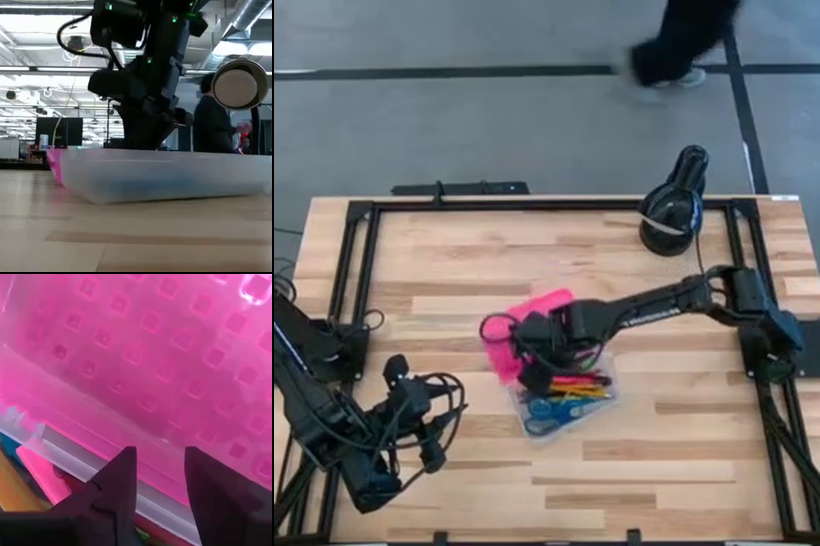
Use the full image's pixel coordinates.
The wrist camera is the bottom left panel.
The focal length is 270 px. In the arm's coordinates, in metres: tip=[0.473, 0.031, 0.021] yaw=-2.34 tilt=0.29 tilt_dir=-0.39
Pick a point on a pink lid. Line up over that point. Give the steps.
Pink lid: at (200, 360)
Where the gripper would land: (161, 444)
Gap right in the picture ≈ 0.018 m
Gap up in the picture ≈ 0.041 m
Picture right, in the arm's axes = (cos(yaw), sin(yaw)) = (cos(-2.34), sin(-2.34)) = (-0.696, -0.718)
Picture up, in the arm's axes = (-sin(yaw), cos(yaw)) = (0.718, -0.696)
Move = gap right · picture right + gap up · picture up = 0.018 · (-0.696, -0.718) + 0.041 · (0.718, -0.696) = (0.017, -0.041) m
Goal = tip + move = (0.473, 0.031) + (0.017, -0.041) = (0.490, -0.010) m
Length of the move = √(0.017² + (-0.041)²) = 0.044 m
Already lined up (within 0.02 m)? 0.044 ≥ 0.02, so no
